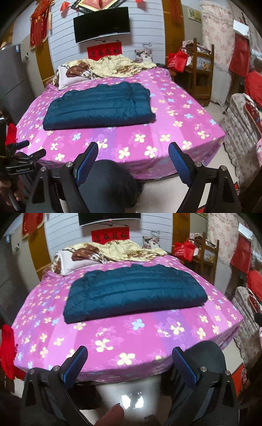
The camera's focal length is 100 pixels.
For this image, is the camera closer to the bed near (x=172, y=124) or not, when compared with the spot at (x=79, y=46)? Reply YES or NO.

YES.

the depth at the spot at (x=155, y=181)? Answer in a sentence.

The camera is 59.0 centimetres from the spot at (x=155, y=181).

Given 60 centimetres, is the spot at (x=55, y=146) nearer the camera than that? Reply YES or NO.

YES.

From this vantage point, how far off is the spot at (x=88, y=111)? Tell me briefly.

Looks like 37.8 centimetres.

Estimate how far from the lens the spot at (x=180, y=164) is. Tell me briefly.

Around 7.7 centimetres.

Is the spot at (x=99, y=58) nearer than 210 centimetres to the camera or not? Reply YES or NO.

YES.

